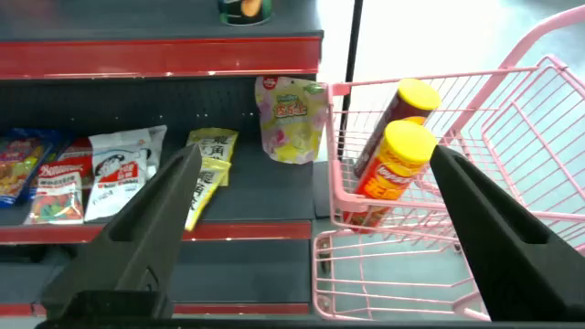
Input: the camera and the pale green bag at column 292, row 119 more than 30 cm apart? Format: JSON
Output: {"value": true}
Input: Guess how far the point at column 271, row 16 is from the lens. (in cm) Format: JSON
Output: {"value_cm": 35.7}
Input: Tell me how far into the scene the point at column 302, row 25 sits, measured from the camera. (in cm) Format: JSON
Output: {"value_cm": 34.4}
